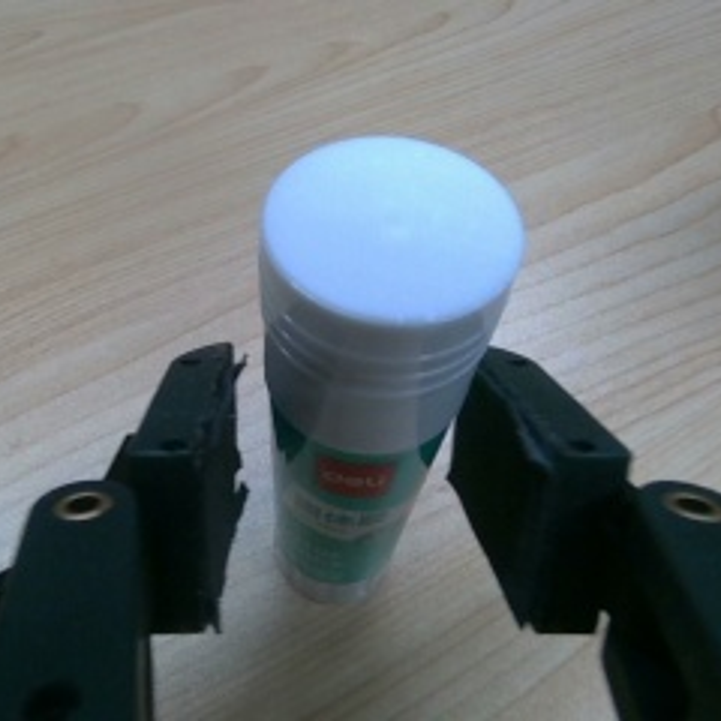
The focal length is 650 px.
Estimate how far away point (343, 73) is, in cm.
24.2
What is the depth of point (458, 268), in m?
0.06
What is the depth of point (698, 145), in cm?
22.0
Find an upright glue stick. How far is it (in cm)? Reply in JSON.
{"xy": [374, 362], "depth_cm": 6.2}
